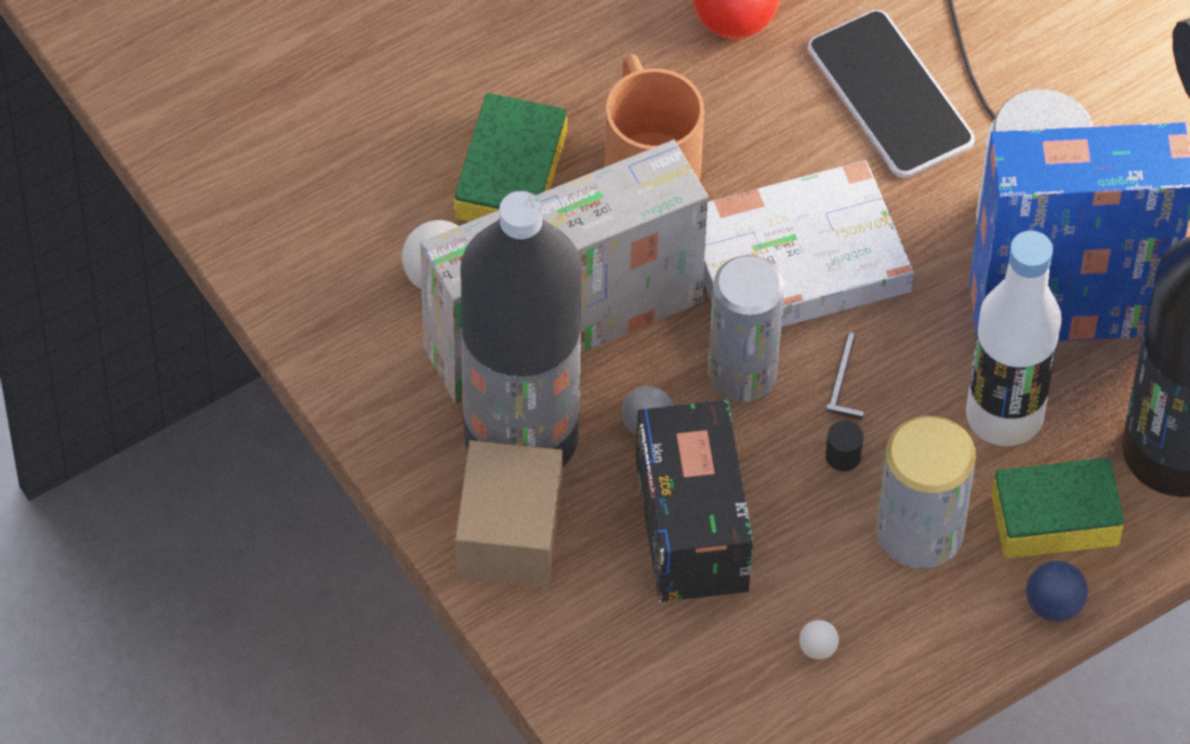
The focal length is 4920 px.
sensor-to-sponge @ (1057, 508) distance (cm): 369
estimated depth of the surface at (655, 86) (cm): 384
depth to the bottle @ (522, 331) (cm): 355
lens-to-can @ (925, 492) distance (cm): 360
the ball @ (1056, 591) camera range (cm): 364
